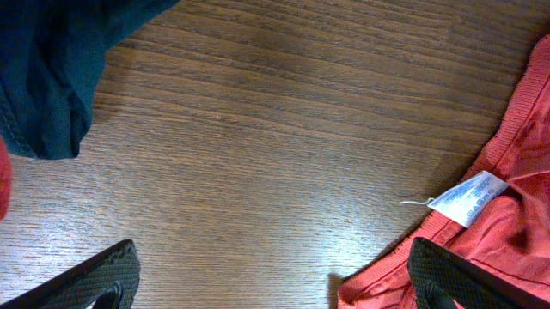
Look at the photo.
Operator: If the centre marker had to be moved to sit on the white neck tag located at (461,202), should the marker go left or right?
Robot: Right
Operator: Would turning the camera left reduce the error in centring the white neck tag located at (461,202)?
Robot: No
